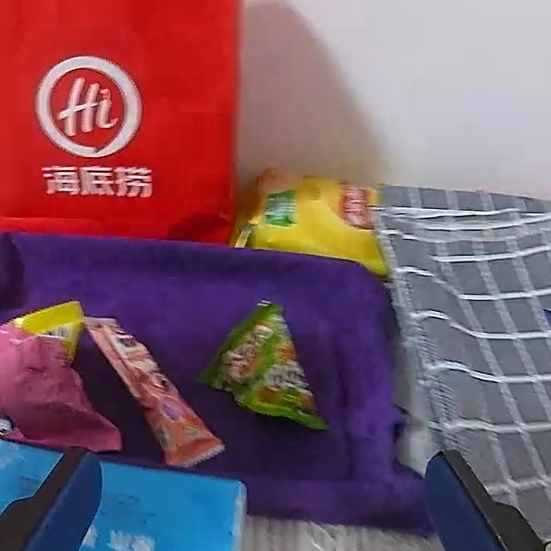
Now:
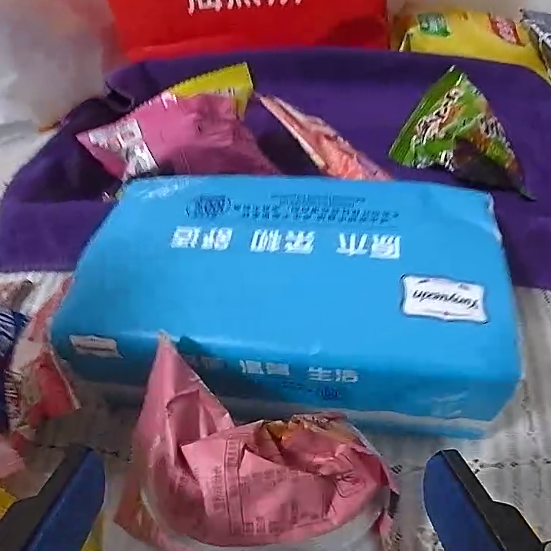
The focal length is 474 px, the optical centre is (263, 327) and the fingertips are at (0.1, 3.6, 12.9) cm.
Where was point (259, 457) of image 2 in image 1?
out of view
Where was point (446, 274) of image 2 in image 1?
out of view
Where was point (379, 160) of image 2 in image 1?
[187, 393]
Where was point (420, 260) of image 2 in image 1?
out of view
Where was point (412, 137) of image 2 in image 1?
[221, 367]
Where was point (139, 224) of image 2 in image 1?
out of view
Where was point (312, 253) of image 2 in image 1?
[93, 547]
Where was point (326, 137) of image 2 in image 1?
[142, 376]
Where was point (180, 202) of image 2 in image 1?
[10, 476]
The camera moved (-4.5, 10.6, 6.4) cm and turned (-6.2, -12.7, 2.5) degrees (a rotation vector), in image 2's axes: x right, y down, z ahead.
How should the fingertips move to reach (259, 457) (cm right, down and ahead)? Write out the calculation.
Same point in image 1: out of view, so can't triangulate
Estimated depth ≈ 11.5 cm
Right of the camera = (x - centre x) · depth / focal length = (259 - 263) · 11.5 / 474 = -0.1 cm
Down from the camera = (y - centre y) · depth / focal length = (457 - 327) · 11.5 / 474 = 3.2 cm
Offset = (right, down, depth) - fingertips = (-0.1, 3.2, 11.5) - (0.1, 3.6, 12.9) = (-0.2, -0.4, -1.4) cm
Between the fingers? yes
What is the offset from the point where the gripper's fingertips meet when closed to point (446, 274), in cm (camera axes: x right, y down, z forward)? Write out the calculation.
Same point in image 1: out of view, so can't triangulate
Estimated depth ≈ 14.0 cm
Right of the camera ≈ 5.7 cm
Down from the camera ≈ -1.6 cm
Offset = (right, down, depth) - fingertips = (5.7, -1.6, 14.0) - (0.1, 3.6, 12.9) = (5.6, -5.2, 1.1) cm
Between the fingers? no
